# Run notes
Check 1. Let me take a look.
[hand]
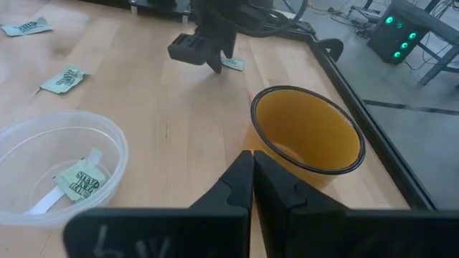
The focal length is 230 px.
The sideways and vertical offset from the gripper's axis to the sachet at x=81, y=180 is 0.150 m left and 0.065 m down.
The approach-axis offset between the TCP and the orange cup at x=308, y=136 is 0.160 m.
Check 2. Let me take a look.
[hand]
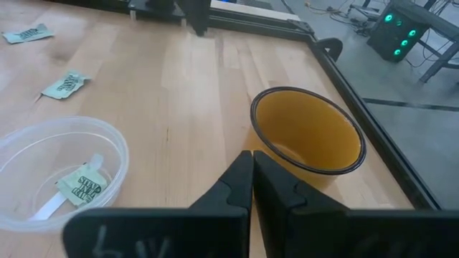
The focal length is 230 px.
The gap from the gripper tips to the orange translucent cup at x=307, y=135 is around 0.186 m.
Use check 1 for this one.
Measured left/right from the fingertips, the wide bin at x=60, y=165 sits 0.179 m left.
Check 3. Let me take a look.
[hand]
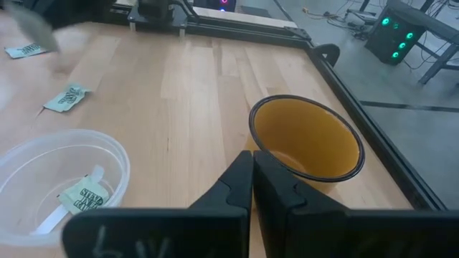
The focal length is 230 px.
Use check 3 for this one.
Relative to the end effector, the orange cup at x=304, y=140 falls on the right.
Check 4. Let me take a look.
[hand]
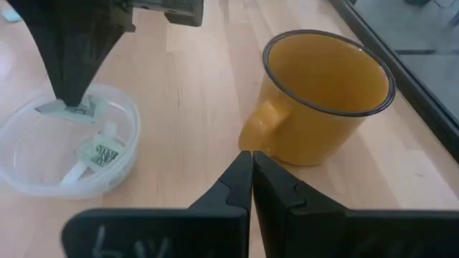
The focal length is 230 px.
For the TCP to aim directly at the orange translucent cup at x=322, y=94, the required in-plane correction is 0.096 m right and 0.002 m up.
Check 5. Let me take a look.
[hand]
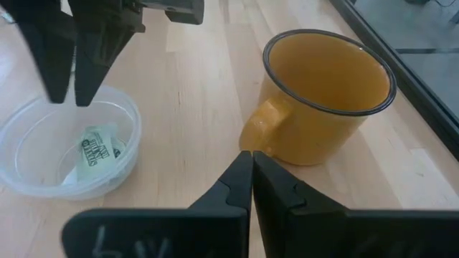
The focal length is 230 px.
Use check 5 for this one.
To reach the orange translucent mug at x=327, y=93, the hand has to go right.
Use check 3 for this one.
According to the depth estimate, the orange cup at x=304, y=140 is 0.277 m from the camera.
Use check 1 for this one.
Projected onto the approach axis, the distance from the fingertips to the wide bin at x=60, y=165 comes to 0.107 m.
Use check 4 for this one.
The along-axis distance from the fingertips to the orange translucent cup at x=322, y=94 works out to 0.166 m.
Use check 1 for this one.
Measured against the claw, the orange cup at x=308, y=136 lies right.
